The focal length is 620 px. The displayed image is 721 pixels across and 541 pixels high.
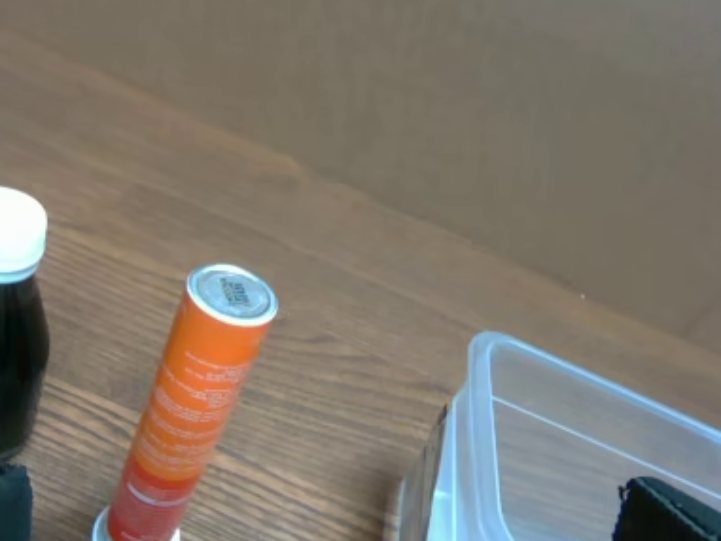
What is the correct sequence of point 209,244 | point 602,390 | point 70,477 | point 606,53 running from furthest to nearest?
point 606,53 > point 209,244 > point 602,390 > point 70,477

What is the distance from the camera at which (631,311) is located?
0.653 meters

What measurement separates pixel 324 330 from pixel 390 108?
257 mm

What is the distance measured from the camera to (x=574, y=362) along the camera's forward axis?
0.526 m

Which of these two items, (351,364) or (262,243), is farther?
(262,243)

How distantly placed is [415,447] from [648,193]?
0.370 meters

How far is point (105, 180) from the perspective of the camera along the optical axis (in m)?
0.447

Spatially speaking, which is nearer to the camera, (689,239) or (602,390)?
(602,390)

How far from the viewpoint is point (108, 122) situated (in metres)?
0.520

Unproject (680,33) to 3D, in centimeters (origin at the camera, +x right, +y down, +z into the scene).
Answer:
(25.9, -19.3, 51.8)

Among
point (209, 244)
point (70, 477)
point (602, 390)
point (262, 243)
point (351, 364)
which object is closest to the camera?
point (70, 477)

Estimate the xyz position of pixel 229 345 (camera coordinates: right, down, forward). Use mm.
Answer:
(-36, 21, 167)

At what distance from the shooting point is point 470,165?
23.48 inches

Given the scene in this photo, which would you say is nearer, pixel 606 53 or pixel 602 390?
pixel 602 390

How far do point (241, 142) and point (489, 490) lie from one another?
1.539ft

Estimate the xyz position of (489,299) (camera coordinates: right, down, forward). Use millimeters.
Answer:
(112, 26, 549)

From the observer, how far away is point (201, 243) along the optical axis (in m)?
0.434

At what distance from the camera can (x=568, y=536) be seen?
35.0 centimetres

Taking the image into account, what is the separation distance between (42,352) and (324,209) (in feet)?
1.162

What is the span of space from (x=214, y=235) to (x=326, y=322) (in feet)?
0.354

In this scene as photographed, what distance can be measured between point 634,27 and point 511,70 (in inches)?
3.95

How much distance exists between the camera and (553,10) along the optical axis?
0.521 metres

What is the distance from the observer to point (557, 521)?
0.342 metres
